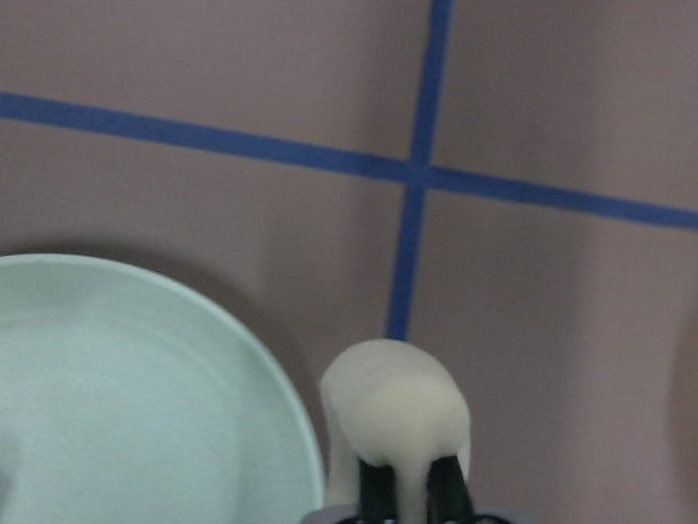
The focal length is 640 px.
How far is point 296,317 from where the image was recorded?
0.252 m

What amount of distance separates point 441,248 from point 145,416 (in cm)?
13.2

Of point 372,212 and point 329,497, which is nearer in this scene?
point 329,497

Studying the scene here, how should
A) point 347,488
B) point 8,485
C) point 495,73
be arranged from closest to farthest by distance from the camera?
point 347,488, point 8,485, point 495,73

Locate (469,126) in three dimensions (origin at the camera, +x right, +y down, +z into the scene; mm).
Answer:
(50, -57, 266)

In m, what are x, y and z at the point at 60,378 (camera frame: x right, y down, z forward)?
(-0.104, 0.042, 0.232)

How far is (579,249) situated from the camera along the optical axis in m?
0.277

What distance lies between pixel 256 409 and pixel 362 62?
0.468ft

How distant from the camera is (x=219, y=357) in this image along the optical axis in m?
0.240

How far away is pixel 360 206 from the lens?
0.257m

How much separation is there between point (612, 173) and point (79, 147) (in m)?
0.219

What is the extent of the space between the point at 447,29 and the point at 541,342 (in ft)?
0.451

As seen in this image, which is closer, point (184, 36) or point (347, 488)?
point (347, 488)

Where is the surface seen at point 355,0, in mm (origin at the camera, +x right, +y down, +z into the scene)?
(3, -105, 255)

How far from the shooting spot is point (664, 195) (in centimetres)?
28.4

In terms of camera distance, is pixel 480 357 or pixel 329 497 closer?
pixel 329 497

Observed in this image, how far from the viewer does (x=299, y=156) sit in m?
0.253

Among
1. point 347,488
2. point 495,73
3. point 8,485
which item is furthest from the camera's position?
point 495,73

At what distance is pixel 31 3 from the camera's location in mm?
233

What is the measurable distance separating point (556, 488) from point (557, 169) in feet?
0.451

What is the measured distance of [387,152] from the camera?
259 millimetres

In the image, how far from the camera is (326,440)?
0.255 meters

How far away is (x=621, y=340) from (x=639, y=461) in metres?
0.054
